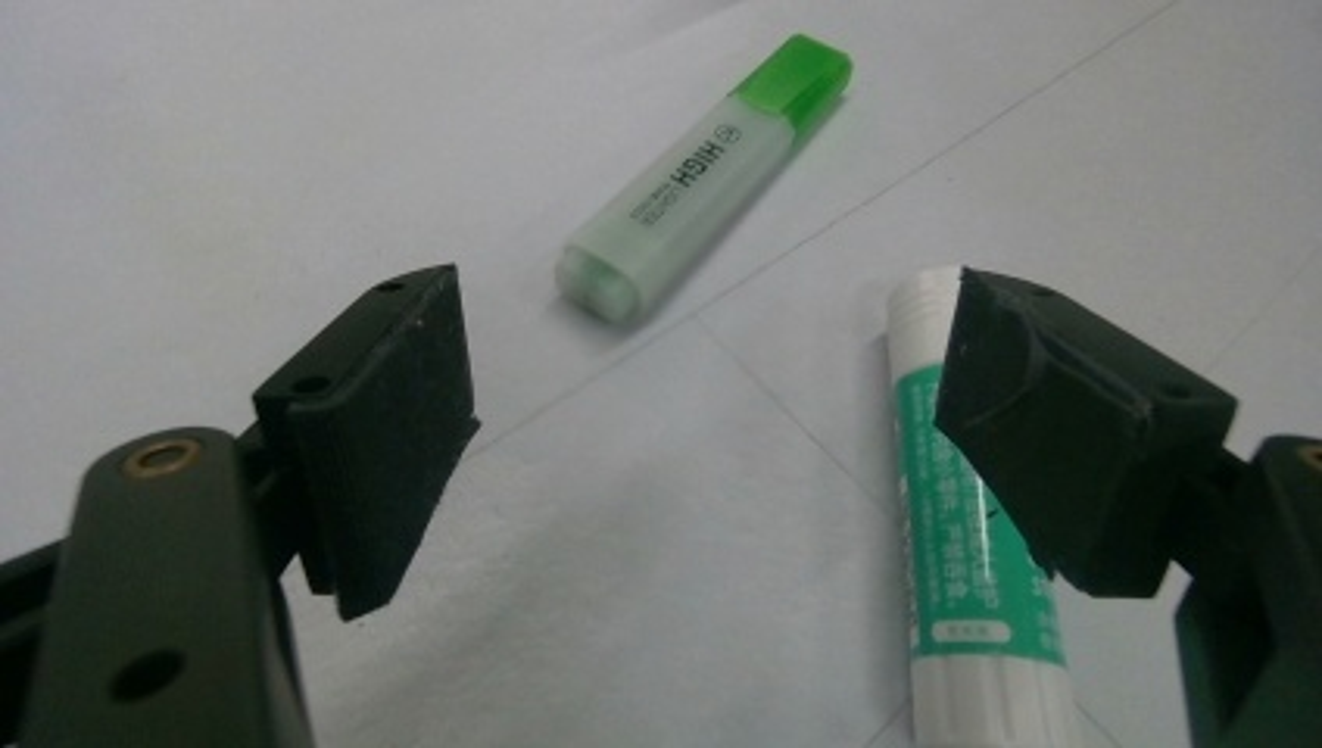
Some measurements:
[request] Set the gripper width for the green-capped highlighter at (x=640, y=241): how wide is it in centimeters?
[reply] 2.4
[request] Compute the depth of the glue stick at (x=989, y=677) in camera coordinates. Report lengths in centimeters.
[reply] 10.8
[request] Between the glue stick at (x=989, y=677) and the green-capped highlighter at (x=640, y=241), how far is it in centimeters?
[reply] 11.3
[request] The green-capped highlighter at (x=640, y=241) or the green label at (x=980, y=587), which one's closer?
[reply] green label
